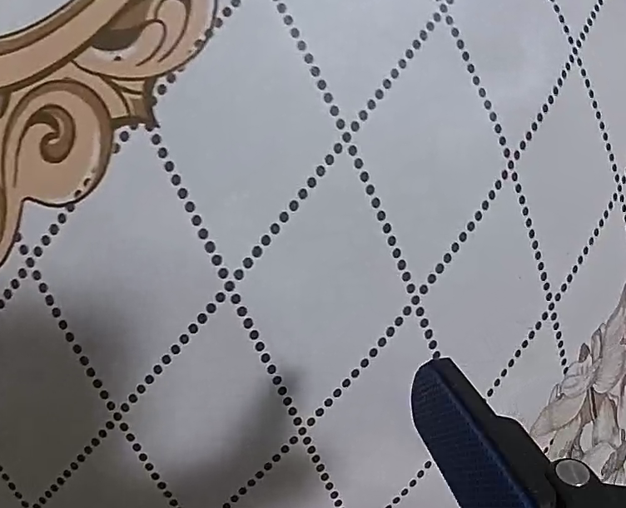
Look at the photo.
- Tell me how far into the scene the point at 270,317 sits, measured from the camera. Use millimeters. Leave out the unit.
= 175
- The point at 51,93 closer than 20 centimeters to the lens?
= Yep
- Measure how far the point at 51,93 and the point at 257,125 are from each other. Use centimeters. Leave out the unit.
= 7.0
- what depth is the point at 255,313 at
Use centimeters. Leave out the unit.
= 17.3
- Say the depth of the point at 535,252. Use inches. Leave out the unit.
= 7.8
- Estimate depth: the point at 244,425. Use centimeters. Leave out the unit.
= 17.9
